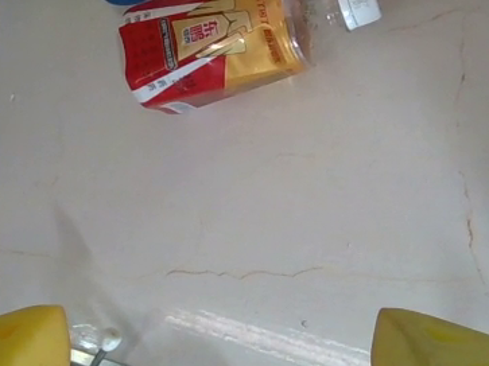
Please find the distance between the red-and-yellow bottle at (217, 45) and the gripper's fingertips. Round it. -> 18 cm.
